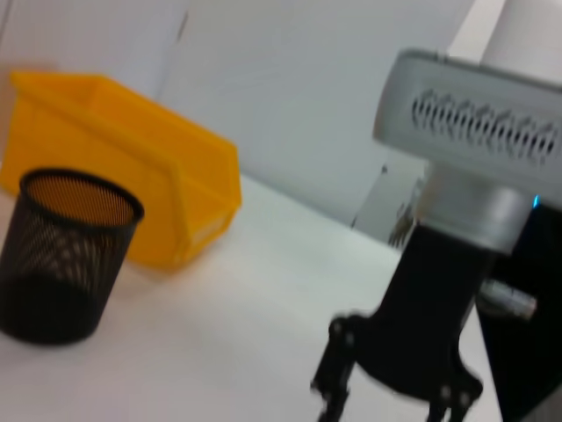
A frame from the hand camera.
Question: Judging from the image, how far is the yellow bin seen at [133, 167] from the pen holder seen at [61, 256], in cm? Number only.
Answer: 14.8

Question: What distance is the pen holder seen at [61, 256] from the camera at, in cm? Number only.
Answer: 34.7

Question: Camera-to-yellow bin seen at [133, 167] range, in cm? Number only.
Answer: 47.8

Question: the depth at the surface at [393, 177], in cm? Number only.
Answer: 257.5

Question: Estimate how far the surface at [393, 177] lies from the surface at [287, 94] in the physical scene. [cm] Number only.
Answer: 178.5

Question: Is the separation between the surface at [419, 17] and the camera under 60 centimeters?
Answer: no

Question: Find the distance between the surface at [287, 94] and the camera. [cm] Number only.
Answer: 87.7

